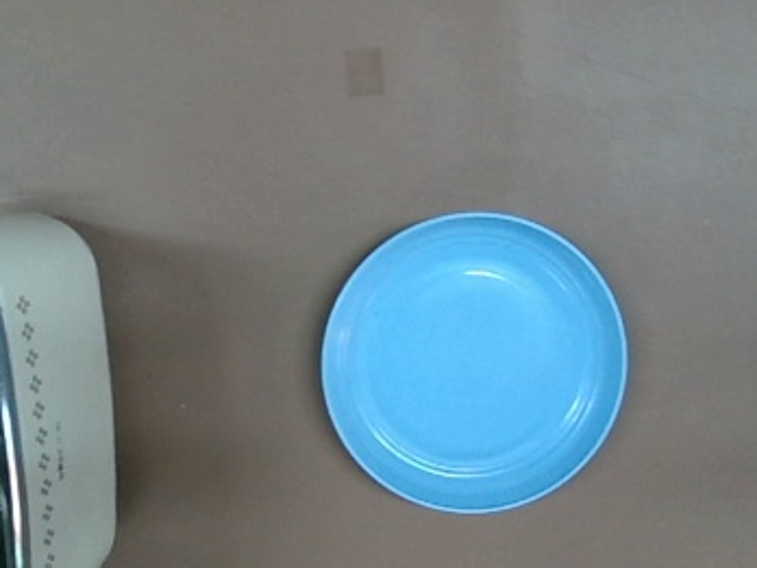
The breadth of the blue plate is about 19.8 centimetres.
